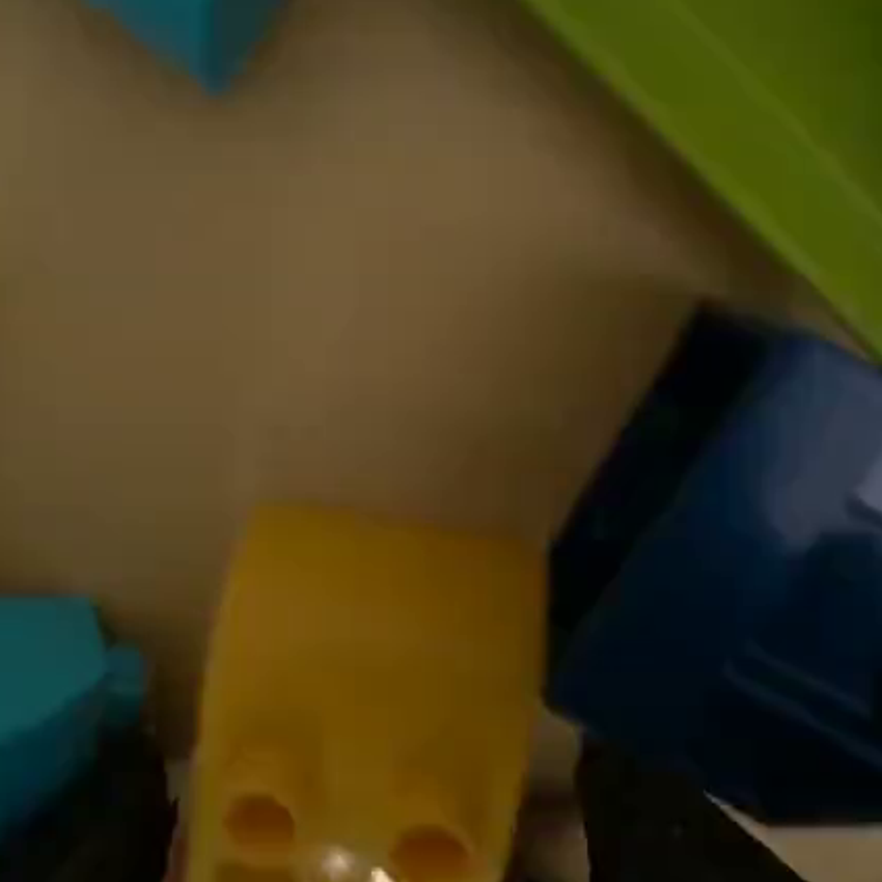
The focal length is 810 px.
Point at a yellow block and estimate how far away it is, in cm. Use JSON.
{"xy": [376, 660], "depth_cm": 7.2}
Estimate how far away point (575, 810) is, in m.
0.097
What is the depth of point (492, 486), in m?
0.091
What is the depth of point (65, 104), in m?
0.085
